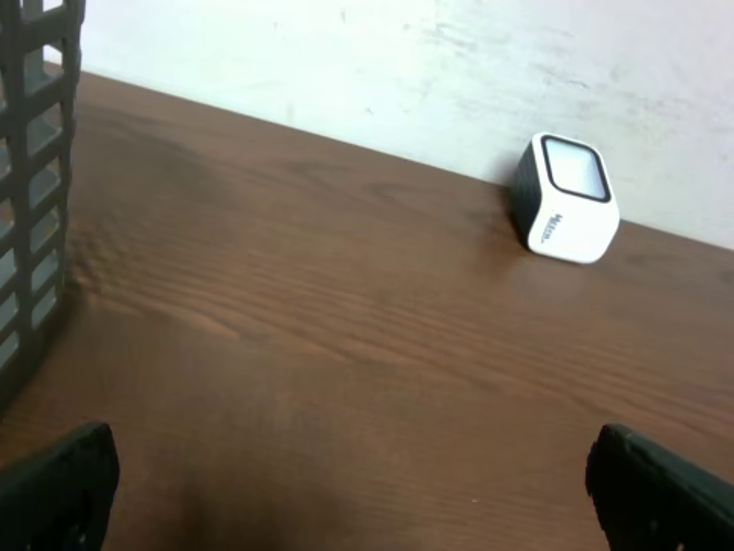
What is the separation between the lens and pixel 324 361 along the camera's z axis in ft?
1.023

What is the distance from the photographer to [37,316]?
0.226 m

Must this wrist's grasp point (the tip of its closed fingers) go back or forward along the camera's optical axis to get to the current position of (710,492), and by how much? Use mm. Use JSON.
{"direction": "back", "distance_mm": 27}

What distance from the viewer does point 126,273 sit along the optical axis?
31.6 centimetres

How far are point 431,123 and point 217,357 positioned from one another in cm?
39.0

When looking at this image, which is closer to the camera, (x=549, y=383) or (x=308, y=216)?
(x=549, y=383)

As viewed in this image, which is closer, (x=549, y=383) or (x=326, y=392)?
(x=326, y=392)

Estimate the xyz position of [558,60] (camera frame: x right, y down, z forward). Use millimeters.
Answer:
(202, -227, 529)

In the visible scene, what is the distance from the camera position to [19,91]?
148mm

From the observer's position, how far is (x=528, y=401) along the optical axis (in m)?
0.342

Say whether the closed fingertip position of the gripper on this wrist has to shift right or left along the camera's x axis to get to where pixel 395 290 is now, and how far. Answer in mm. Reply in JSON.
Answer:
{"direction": "right", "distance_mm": 26}

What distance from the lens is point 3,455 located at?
211 millimetres

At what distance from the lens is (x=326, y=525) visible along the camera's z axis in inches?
9.19

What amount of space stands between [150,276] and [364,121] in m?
0.331

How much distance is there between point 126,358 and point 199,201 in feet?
0.567

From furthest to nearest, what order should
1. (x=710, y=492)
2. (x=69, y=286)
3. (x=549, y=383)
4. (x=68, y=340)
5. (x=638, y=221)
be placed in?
(x=638, y=221) → (x=549, y=383) → (x=69, y=286) → (x=68, y=340) → (x=710, y=492)

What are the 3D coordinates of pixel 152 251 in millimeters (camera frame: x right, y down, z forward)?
(-149, -16, 339)

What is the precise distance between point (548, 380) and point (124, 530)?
0.286 m

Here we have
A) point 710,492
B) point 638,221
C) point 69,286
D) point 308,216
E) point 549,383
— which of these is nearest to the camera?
point 710,492

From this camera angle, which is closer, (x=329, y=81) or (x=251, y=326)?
(x=251, y=326)

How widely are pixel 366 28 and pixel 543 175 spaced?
0.234m

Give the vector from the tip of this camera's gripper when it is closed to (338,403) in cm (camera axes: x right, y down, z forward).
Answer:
(-1.2, 4.1, 19.6)

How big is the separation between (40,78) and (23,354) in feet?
0.433

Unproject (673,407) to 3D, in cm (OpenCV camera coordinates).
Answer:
(23.4, 10.1, 38.5)

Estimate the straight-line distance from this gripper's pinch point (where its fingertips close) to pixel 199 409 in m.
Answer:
0.188

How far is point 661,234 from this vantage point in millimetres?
640

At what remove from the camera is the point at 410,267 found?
1.387 feet
